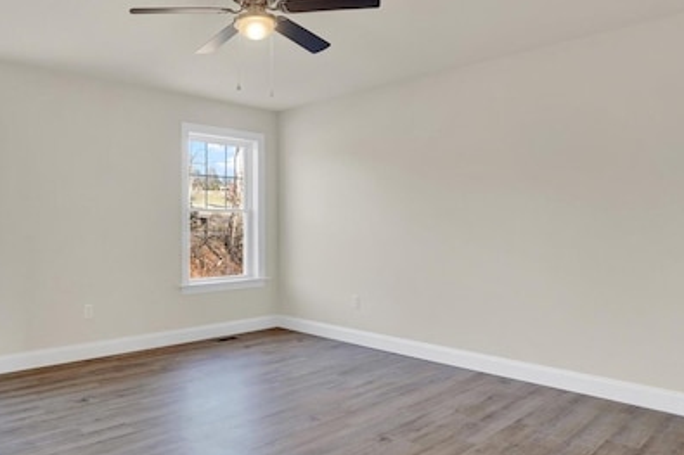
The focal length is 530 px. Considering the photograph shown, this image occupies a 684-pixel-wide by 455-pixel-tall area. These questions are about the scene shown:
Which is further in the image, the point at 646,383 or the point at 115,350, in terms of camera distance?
the point at 115,350

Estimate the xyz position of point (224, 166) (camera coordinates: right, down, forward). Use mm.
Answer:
(-1324, -674, 5783)

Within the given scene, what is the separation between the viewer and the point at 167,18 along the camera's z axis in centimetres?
330

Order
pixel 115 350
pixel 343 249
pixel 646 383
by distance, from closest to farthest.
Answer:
pixel 646 383 < pixel 115 350 < pixel 343 249

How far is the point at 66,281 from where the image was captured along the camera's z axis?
4.36 metres

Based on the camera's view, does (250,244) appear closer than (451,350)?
No

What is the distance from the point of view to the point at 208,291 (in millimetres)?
5471

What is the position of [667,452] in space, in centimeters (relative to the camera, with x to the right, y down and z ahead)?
(171, 121, 315)

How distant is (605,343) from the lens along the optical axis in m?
4.05

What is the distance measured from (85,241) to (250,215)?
77.7 inches

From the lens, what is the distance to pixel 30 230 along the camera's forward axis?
13.6 feet

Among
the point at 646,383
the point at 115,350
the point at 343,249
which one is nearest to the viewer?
the point at 646,383

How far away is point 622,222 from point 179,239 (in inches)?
147

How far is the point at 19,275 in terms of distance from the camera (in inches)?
160

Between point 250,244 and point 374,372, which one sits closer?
point 374,372

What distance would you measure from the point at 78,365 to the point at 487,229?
3.62 metres

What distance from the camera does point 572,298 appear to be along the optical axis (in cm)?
419

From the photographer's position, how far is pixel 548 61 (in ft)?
14.0

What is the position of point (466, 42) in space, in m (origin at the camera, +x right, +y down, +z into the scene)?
(0.88, -1.35, 4.08)

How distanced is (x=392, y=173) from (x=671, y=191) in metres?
2.17

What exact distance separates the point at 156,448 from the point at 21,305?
85.7 inches

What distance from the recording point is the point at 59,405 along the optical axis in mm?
3320

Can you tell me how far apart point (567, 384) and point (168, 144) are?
400 centimetres
